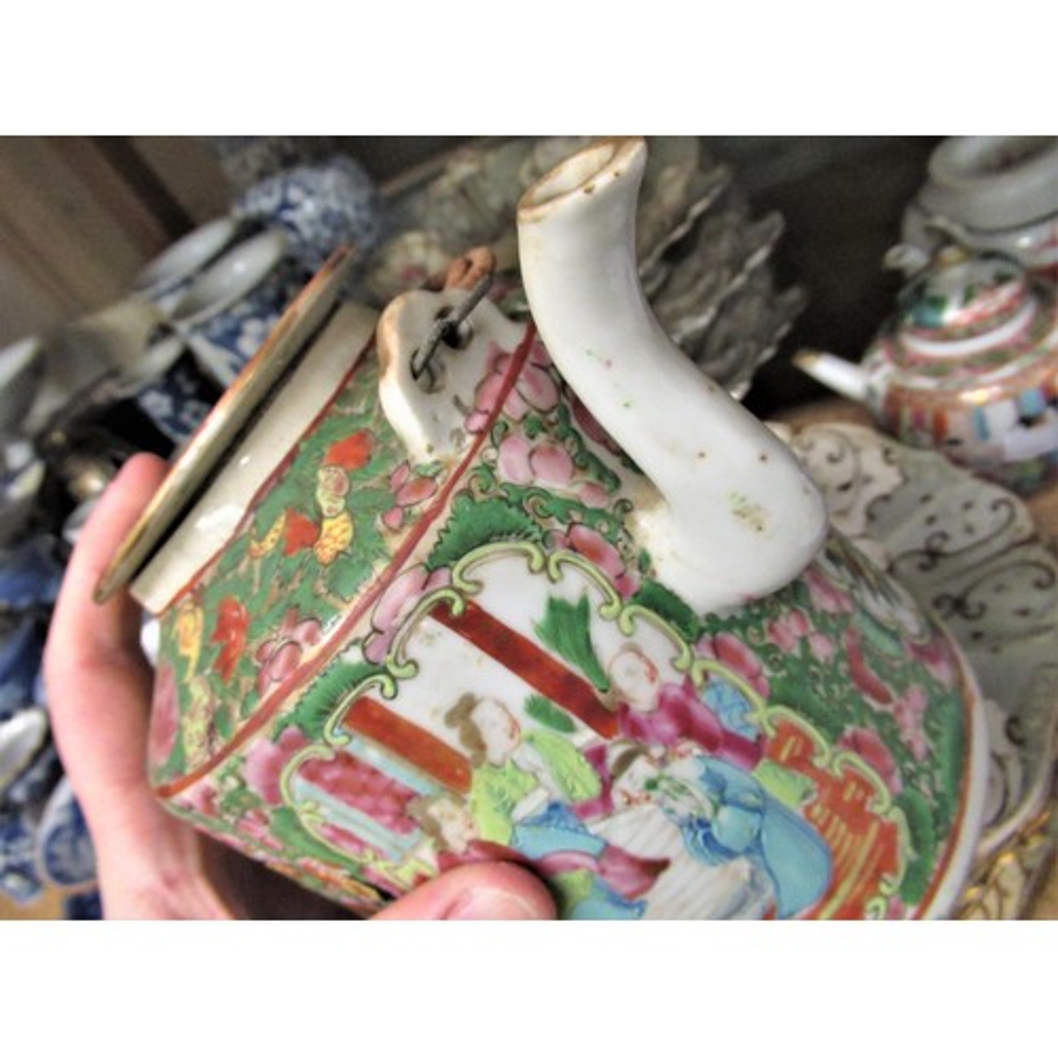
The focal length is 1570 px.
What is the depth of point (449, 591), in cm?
27.0
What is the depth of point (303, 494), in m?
0.288
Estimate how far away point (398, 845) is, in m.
0.297
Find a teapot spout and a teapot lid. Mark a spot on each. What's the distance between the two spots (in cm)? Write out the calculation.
Teapot spout: at (659, 396), depth ≈ 26.3 cm
Teapot lid: at (227, 424), depth ≈ 28.6 cm
Gap across the image ≈ 7.7 cm
Depth gap = 28.6 − 26.3 = 2.3 cm
Total distance = √(gap across the image² + depth gap²) = √(7.7² + 2.3²) = 8.0 cm
